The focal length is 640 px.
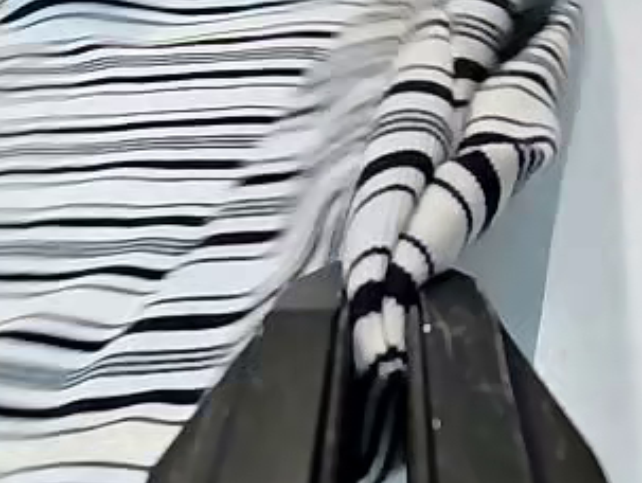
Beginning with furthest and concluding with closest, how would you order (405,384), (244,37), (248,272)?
(244,37), (248,272), (405,384)

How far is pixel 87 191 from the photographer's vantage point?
212 mm

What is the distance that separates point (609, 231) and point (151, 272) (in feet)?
0.434

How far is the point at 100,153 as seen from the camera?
8.71 inches

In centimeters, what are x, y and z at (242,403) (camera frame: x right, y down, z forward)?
(-0.8, 1.6, 6.6)

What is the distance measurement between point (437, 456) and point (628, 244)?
5.60 inches

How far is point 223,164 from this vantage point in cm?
20.5

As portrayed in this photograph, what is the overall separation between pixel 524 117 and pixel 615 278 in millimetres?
84

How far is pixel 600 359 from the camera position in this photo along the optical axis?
0.160 metres

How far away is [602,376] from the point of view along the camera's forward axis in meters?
0.157

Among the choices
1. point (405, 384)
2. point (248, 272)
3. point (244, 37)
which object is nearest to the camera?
point (405, 384)

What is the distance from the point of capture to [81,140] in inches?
8.91

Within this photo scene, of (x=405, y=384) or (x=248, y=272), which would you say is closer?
(x=405, y=384)

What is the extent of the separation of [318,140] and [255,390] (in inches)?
5.48

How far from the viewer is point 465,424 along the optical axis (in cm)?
6.1

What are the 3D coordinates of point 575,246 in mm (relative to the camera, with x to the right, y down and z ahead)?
(74, 2, 179)

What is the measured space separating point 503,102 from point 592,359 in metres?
0.084

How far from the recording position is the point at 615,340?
162 millimetres

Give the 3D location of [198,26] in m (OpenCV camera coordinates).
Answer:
(-0.046, -0.082, 0.252)

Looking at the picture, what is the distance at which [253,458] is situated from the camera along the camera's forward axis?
0.200 ft

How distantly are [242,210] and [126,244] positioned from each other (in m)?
0.036
